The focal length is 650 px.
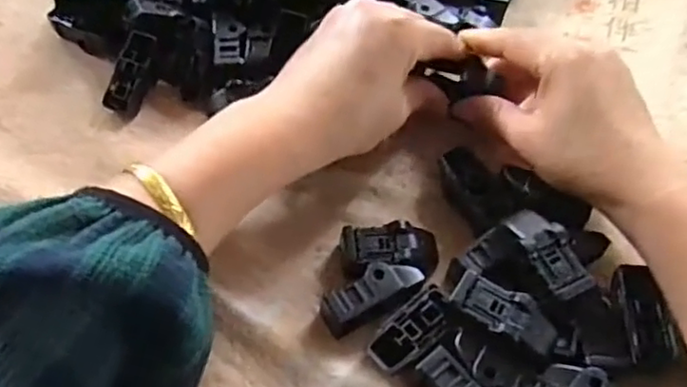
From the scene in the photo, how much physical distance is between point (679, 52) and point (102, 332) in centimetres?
38.6

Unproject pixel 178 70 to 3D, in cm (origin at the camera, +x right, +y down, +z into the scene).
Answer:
(-9.5, -7.1, 37.8)

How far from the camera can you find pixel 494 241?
1.047 feet

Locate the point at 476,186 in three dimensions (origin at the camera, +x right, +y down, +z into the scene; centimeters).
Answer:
(6.8, -0.3, 33.7)

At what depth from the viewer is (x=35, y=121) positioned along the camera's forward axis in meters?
0.369

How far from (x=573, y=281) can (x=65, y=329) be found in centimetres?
21.2

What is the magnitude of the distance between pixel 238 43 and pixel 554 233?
0.208 m

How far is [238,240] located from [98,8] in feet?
0.551

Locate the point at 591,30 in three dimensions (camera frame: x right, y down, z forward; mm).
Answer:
(165, -108, 438)

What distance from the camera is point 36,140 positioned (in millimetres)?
362

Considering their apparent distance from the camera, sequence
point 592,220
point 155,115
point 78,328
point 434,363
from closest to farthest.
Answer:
point 78,328
point 434,363
point 592,220
point 155,115

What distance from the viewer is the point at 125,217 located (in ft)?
0.871

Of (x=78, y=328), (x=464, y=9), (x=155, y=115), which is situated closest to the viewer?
(x=78, y=328)

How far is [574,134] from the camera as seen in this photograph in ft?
1.019

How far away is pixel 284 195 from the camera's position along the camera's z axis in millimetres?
347

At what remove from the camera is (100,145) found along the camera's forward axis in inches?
14.27

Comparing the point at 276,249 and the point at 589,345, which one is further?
the point at 276,249

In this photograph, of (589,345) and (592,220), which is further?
(592,220)

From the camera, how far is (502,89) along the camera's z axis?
0.368 metres

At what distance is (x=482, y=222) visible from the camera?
33.3 centimetres

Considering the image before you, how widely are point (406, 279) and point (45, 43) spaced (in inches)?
10.63

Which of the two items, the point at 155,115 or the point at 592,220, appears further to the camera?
the point at 155,115

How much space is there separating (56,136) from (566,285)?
0.279 meters
